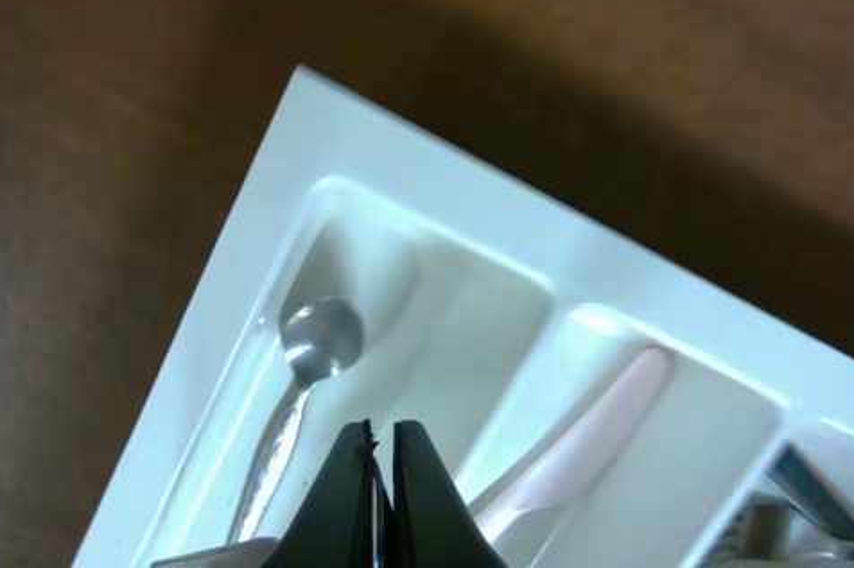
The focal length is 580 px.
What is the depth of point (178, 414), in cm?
16.4
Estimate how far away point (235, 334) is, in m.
0.160
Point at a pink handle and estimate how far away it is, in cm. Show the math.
Location: (585, 434)
Edges: (563, 433), (601, 472)
Apparent size = √((601 − 563)² + (472 − 433)²) = 54 px
Actual size ≈ 2.2 cm
Distance = focal length × actual size ÷ apparent size = 580 × 2.2 ÷ 54 = 23.6 cm
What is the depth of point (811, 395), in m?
0.174
